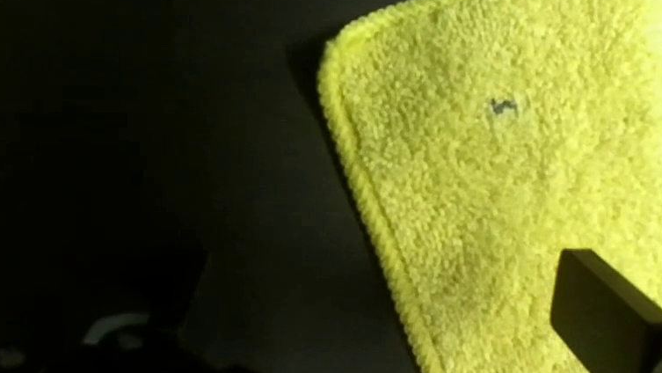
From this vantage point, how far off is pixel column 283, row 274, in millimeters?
Approx. 163mm.
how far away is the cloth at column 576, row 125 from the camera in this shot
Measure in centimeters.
Approx. 18.5cm.
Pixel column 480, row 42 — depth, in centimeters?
Approx. 17.4cm.
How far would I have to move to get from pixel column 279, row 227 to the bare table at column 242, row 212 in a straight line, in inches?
Approx. 0.4in.
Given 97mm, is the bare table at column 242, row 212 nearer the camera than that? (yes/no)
No.
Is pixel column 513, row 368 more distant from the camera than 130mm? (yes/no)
Yes.
